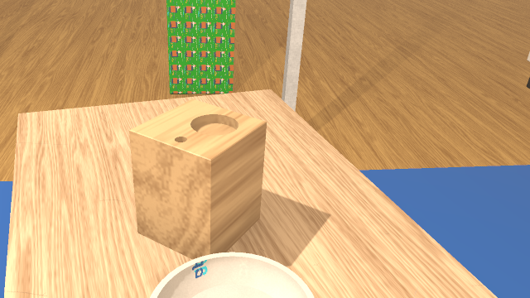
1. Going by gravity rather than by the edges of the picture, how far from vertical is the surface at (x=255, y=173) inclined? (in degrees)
Approximately 0°.
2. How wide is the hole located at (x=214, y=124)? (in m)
Approximately 0.030 metres.
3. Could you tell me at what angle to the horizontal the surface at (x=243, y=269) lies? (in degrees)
Approximately 51°.
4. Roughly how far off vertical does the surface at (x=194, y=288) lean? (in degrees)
Approximately 48°.
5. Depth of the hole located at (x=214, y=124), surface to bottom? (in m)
Approximately 0.007 metres.
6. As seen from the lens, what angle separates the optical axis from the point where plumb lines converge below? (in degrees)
Approximately 61°.
